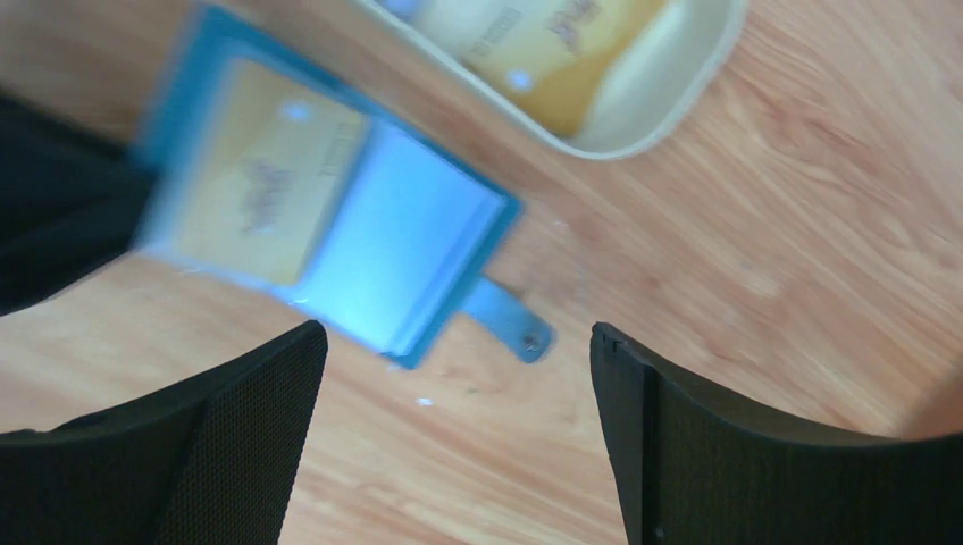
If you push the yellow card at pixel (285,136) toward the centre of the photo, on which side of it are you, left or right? Left
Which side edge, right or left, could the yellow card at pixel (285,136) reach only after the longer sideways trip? Right
